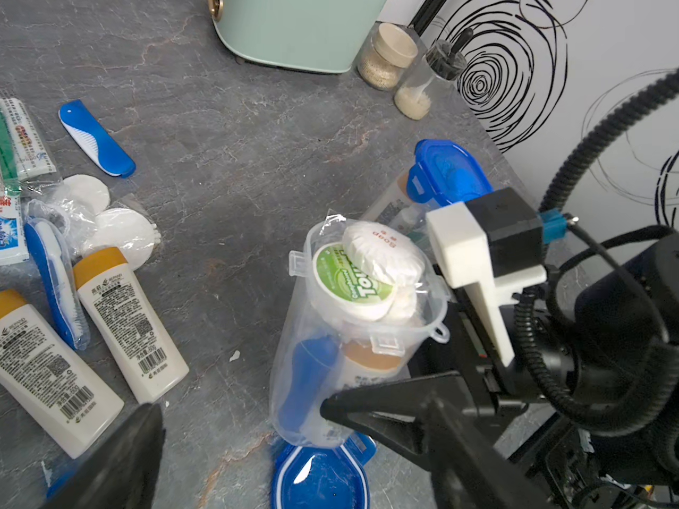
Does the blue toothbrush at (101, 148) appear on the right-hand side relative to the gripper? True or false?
False.
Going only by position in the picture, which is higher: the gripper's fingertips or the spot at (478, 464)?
The gripper's fingertips.
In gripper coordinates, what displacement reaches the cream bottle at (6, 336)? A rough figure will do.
Left 19 cm, down 9 cm, forward 12 cm.
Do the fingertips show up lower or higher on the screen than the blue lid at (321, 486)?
Higher.
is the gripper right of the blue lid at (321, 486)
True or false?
False.
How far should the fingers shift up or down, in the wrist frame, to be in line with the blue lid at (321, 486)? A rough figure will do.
Down 23 cm.
